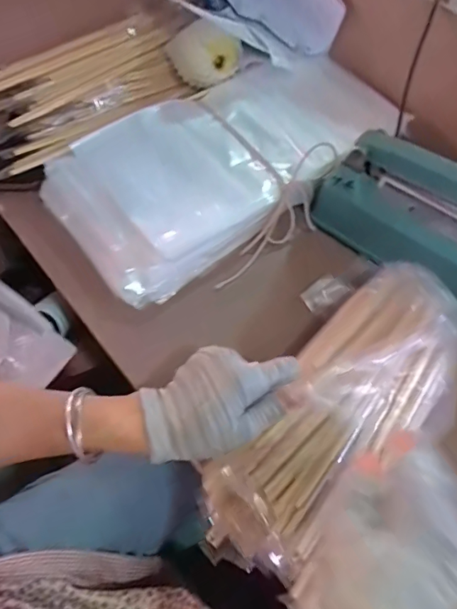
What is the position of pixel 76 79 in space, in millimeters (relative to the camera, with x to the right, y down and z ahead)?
(-205, -304, 632)

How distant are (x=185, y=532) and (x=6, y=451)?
0.432 metres

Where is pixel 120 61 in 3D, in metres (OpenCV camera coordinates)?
(-0.150, -0.337, 0.648)

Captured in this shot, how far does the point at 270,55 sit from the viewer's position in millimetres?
611

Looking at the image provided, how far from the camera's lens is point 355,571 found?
0.218m

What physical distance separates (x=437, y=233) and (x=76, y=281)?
0.383 m

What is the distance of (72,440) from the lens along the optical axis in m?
0.332

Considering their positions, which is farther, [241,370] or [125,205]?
[125,205]

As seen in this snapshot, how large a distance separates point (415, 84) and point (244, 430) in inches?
17.59

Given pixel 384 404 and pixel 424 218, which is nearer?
pixel 384 404

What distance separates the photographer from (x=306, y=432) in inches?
14.85

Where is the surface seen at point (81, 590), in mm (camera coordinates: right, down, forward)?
(-132, 257, 421)

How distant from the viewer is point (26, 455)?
13.17 inches

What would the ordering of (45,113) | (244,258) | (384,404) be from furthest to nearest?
(45,113)
(244,258)
(384,404)

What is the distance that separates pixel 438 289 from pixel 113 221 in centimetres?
34.9

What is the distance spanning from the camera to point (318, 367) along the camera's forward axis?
411 millimetres

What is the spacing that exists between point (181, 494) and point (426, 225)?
1.303 feet

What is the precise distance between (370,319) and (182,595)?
0.326 meters

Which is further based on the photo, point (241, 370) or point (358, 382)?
point (358, 382)

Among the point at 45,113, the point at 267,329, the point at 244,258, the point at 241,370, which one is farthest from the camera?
the point at 45,113

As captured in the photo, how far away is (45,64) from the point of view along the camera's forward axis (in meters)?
0.626

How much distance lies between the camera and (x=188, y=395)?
0.351 metres

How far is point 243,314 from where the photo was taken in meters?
0.499
